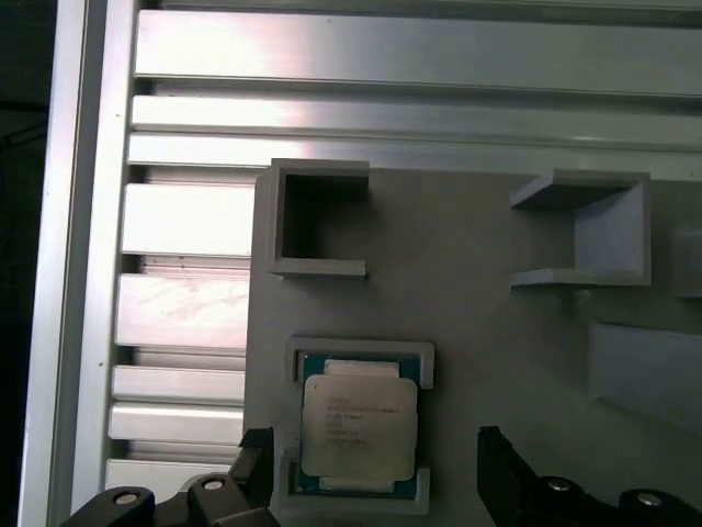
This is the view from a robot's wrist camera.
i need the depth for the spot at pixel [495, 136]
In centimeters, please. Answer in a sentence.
Measured from the camera, the spot at pixel [495, 136] is 19.2 centimeters away.
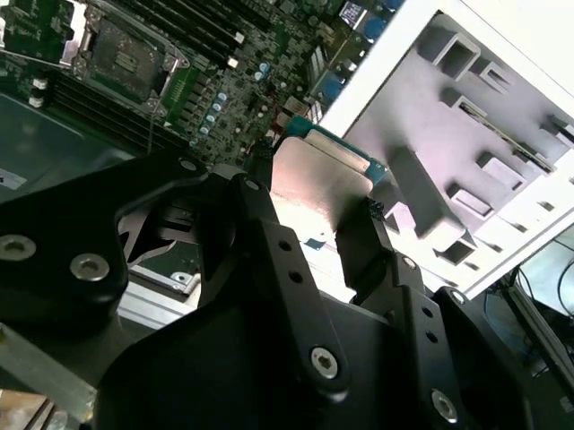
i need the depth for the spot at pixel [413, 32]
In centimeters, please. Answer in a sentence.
Measured from the camera, the spot at pixel [413, 32] is 18.0 centimeters away.
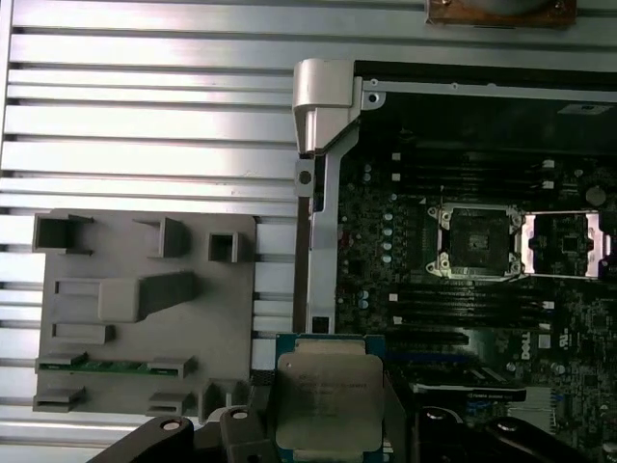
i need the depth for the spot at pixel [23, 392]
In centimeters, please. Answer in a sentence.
Measured from the camera, the spot at pixel [23, 392] is 39.6 centimeters away.
